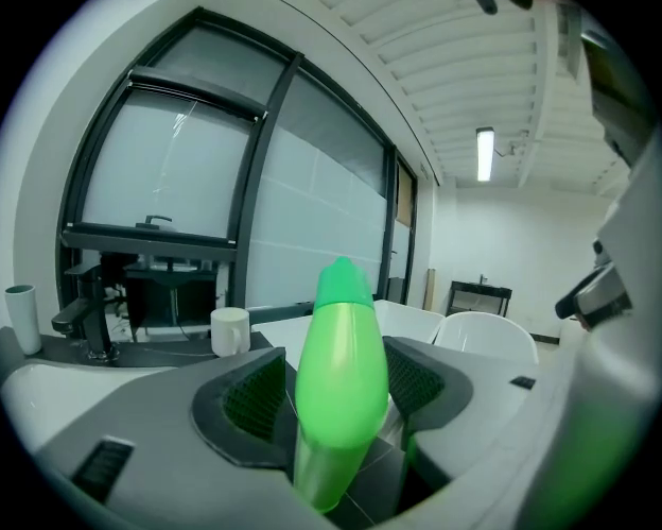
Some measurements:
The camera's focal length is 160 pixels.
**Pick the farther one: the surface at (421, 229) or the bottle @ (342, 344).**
surface at (421, 229)

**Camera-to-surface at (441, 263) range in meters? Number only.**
2.67

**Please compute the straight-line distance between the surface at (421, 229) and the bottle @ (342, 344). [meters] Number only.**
2.86

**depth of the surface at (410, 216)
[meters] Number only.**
2.39

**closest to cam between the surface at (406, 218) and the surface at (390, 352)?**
surface at (390, 352)

